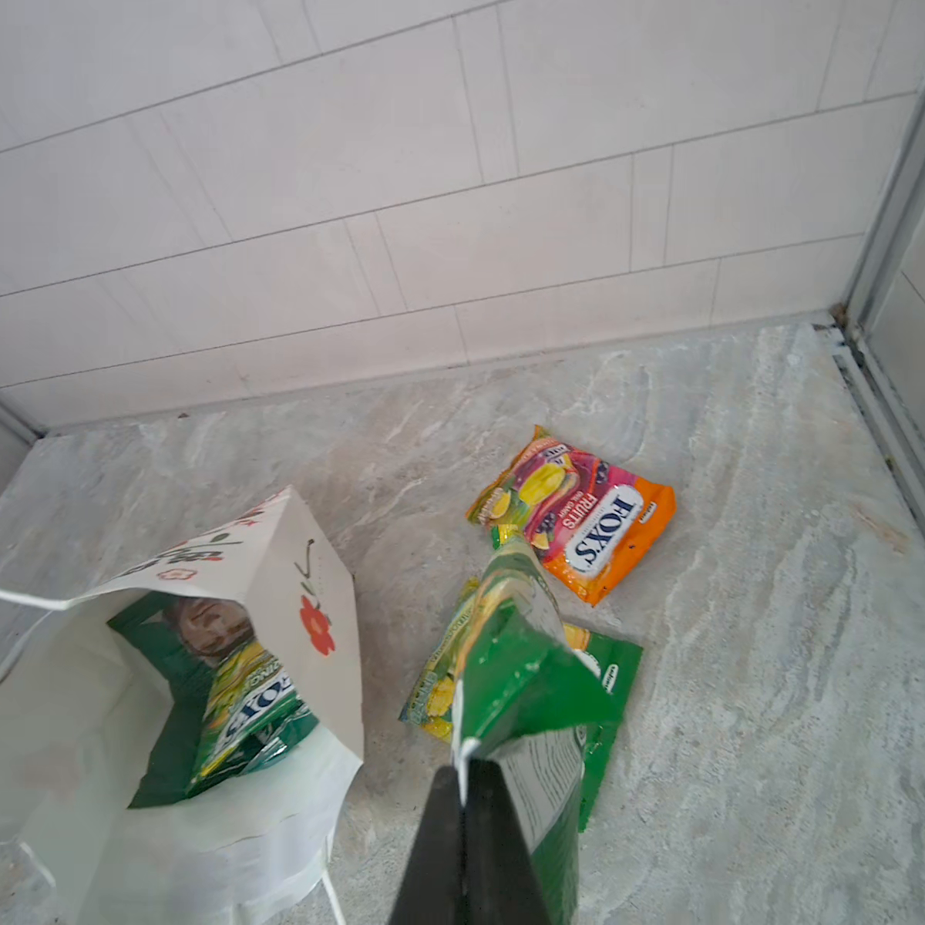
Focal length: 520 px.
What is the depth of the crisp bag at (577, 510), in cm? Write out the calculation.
Real size ~ 15.2 cm
Endpoints: (510, 464), (643, 555)
Size in the image = sqrt((643 - 510)**2 + (555 - 464)**2) = 161 px
Distance from the camera = focal length * real size / size in the image = 520 * 15.2 / 161 = 49.1 cm
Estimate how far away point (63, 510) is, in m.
0.705
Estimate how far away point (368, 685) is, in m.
0.474
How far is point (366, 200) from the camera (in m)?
0.554
